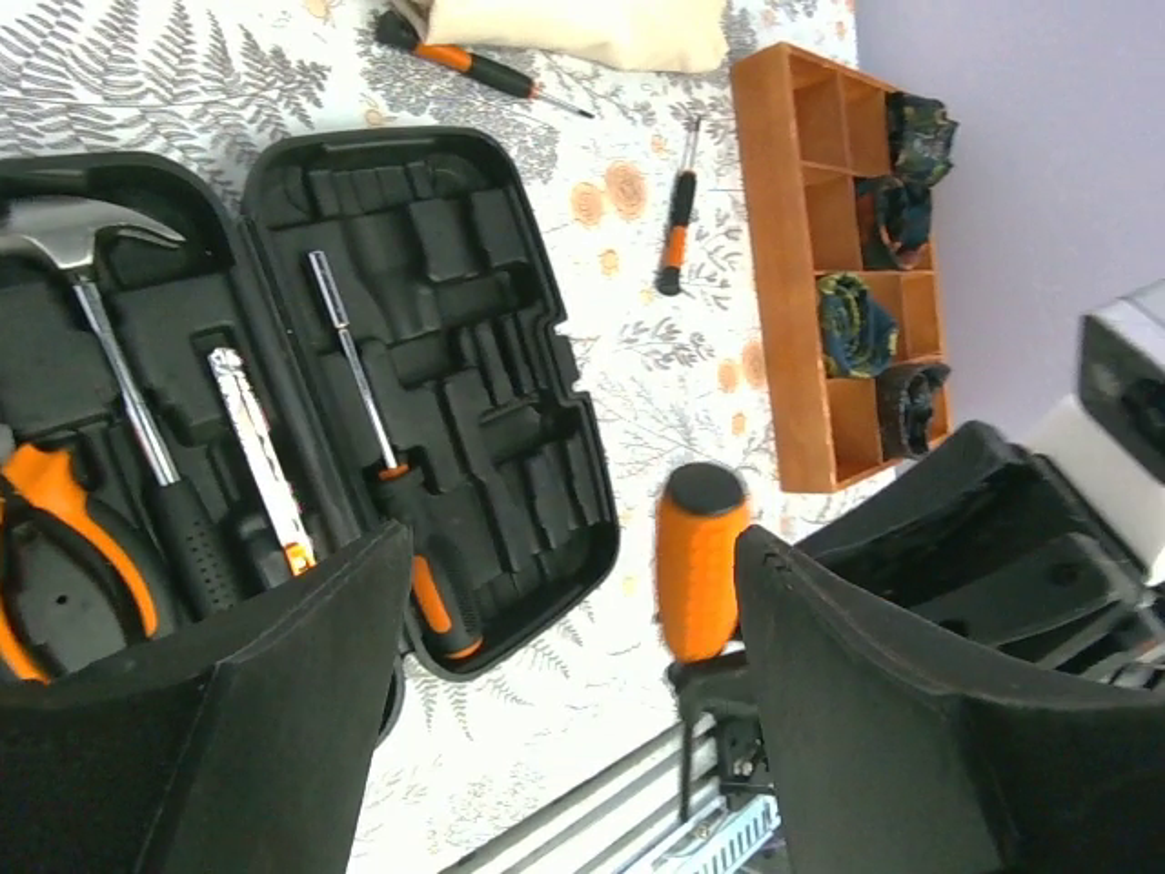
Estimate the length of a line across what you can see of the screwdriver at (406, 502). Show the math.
True span: about 19.6 cm
Opposite edges: (309, 254), (467, 655)
Apparent span = sqrt((467 - 309)^2 + (655 - 254)^2) = 431 px
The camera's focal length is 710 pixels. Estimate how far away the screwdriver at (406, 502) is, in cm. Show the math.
Depth = focal length * true span / apparent span = 710 * 19.6 / 431 = 32.3 cm
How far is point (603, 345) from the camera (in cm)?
45.3
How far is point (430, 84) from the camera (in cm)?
36.8
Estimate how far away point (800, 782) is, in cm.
10.4
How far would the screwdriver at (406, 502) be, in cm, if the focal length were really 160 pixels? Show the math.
Depth = focal length * true span / apparent span = 160 * 19.6 / 431 = 7.3 cm
